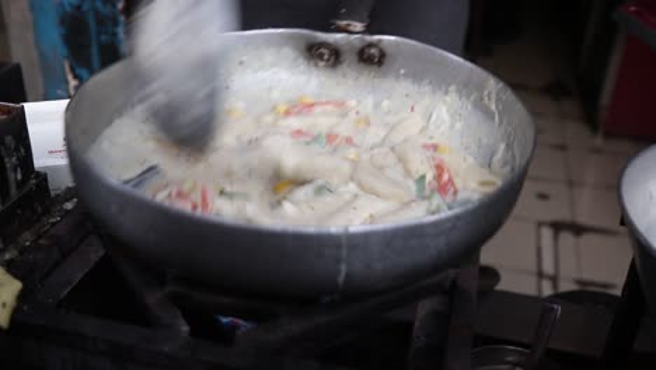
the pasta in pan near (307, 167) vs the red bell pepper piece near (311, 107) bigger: the pasta in pan
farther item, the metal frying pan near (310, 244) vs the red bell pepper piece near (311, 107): the red bell pepper piece
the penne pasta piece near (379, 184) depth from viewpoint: 743 mm
